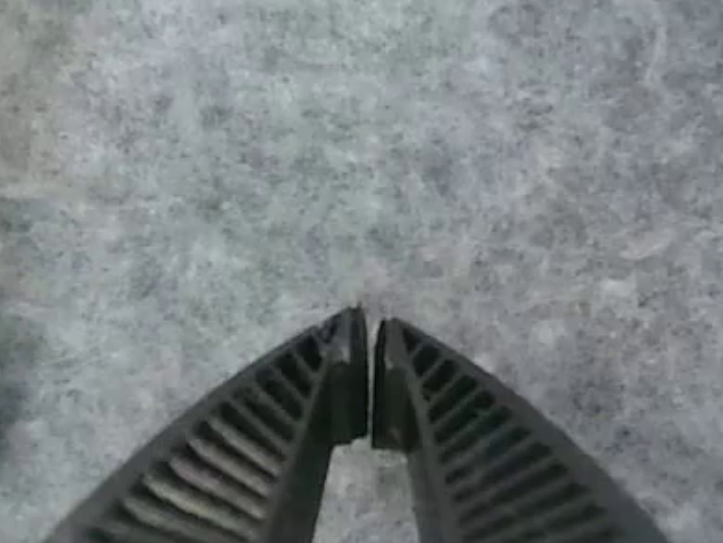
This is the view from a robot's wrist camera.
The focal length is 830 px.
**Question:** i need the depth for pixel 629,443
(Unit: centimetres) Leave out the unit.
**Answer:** 13.2

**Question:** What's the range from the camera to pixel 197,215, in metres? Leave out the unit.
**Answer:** 0.143

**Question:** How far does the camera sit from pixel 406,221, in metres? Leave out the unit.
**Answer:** 0.138

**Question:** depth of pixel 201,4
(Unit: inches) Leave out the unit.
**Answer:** 5.7

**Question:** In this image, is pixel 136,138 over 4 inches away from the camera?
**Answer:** Yep.

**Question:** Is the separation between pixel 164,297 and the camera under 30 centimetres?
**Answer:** Yep.

